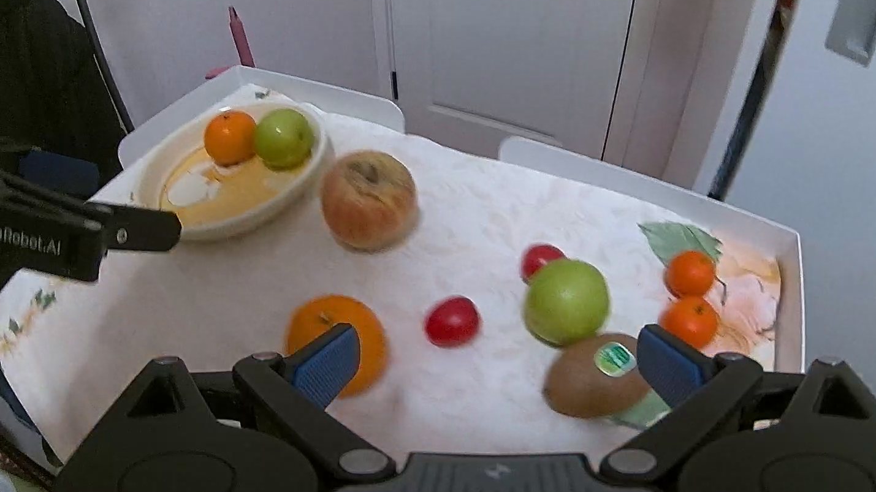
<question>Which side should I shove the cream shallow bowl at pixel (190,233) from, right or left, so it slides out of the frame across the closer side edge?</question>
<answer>right</answer>
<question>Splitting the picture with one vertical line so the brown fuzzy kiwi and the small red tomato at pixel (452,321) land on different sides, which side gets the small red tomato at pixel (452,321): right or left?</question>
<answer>left</answer>
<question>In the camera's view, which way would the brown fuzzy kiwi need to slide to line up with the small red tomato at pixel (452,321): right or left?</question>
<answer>left</answer>
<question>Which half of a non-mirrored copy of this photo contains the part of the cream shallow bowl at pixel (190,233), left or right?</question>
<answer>left</answer>
